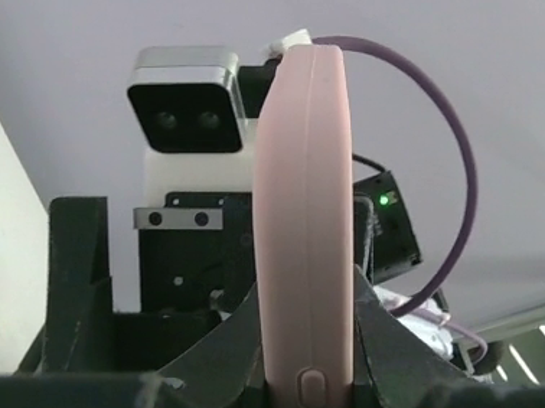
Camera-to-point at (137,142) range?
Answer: 793 mm.
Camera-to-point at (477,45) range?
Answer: 741 mm.
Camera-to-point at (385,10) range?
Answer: 725 mm.
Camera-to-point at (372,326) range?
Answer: 97 mm.
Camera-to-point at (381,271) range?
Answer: 299 mm.
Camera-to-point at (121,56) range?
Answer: 749 mm.
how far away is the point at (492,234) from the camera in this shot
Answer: 857 mm.
